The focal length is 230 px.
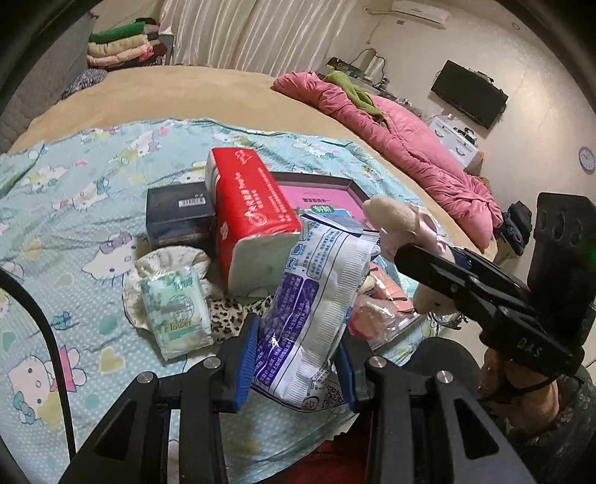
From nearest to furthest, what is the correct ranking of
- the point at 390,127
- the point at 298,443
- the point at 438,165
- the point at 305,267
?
1. the point at 305,267
2. the point at 298,443
3. the point at 438,165
4. the point at 390,127

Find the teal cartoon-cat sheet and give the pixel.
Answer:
(75, 208)

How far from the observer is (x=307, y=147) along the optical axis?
0.580m

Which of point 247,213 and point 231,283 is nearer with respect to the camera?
point 247,213

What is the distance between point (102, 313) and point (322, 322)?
22.1cm

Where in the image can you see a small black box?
(177, 217)

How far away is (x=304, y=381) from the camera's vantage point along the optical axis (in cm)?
8.9

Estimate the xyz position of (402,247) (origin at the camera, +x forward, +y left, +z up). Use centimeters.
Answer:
(12.1, -6.1, 0.8)

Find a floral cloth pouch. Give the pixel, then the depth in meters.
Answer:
[168, 260], 0.205 meters

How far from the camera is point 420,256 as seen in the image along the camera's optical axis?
11.5 centimetres

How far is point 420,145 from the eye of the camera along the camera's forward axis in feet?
2.669

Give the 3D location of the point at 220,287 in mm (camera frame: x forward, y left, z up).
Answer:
(233, 80, -29)

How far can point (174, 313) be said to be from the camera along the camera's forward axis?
0.176 meters

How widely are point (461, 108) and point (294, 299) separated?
2.647 metres

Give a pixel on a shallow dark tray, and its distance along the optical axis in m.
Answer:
(354, 187), 0.462 m

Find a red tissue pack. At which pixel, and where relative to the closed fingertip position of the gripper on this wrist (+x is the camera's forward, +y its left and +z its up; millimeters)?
(253, 220), offset (72, 38, 71)

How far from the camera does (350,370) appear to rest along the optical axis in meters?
0.075

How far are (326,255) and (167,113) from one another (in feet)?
2.124

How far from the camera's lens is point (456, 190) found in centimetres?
71.4

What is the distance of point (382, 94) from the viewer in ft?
7.041

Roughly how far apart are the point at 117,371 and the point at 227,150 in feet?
0.962

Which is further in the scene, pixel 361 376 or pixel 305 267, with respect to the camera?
pixel 305 267

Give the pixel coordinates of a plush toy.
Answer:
[399, 220]
